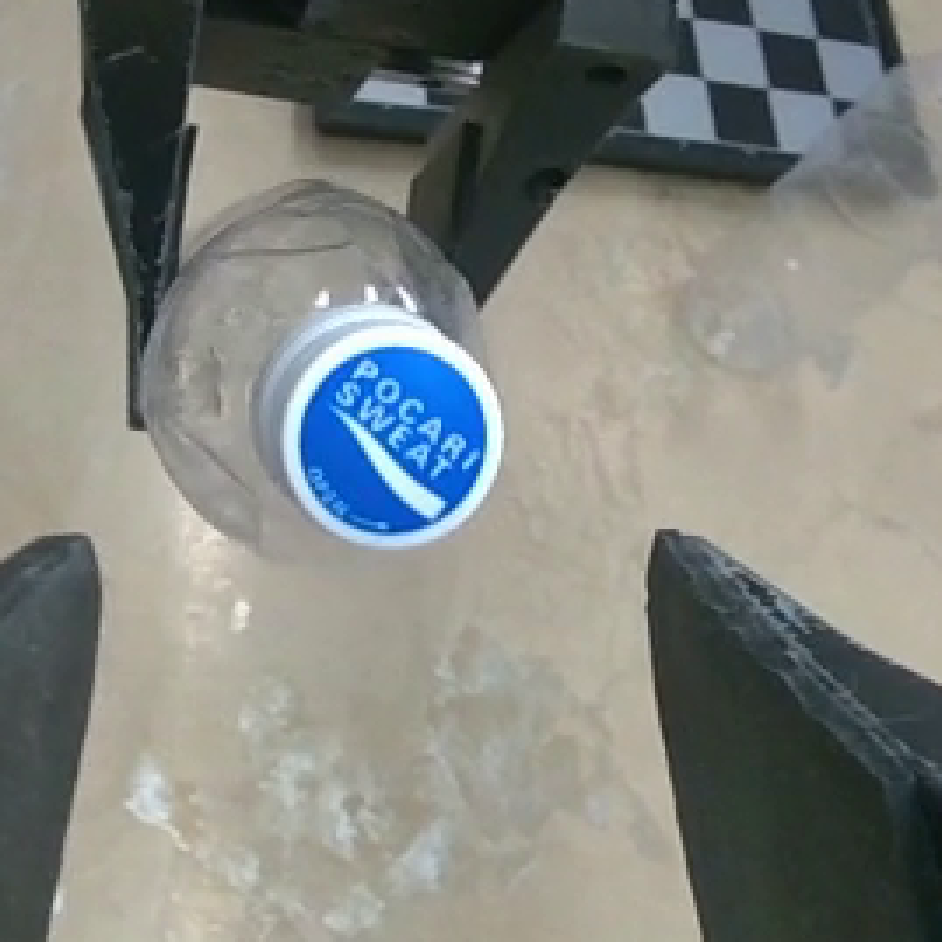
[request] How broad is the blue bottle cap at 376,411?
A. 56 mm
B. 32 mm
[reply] B.
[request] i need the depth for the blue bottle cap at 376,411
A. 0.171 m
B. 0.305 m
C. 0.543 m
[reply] A.
